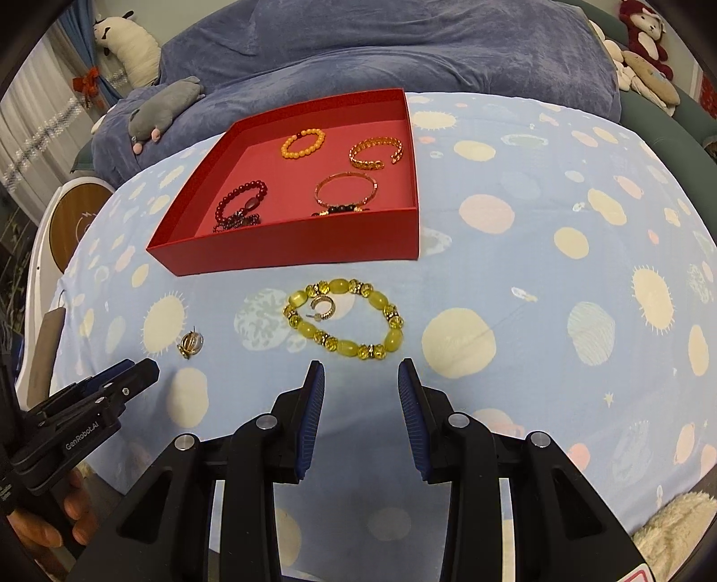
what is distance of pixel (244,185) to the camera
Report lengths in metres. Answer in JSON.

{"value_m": 0.284}

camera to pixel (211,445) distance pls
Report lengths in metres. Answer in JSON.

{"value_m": 0.071}

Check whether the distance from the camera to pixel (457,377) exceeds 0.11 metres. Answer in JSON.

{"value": true}

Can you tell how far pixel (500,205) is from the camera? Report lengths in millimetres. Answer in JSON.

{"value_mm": 210}

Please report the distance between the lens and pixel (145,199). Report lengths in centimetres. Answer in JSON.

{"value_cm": 37.2}

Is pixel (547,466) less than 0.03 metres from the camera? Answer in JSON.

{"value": false}

